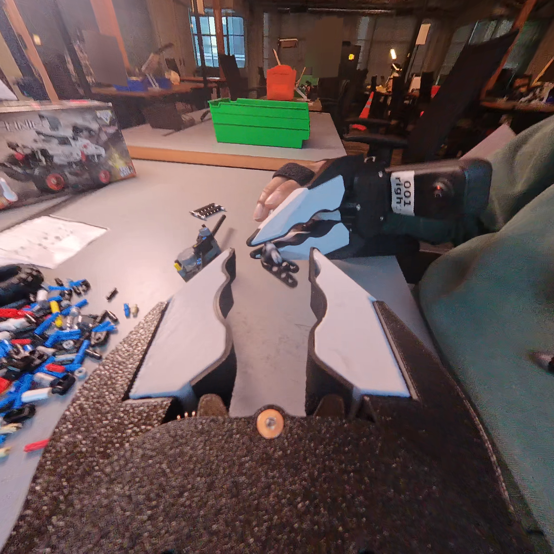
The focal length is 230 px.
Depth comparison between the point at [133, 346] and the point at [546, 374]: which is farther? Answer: the point at [546, 374]
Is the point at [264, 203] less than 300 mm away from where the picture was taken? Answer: yes
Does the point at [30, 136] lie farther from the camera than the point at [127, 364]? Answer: yes
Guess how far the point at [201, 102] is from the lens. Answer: 3432 mm
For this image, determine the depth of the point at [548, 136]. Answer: 252 mm
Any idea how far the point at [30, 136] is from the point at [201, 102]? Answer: 3896 mm
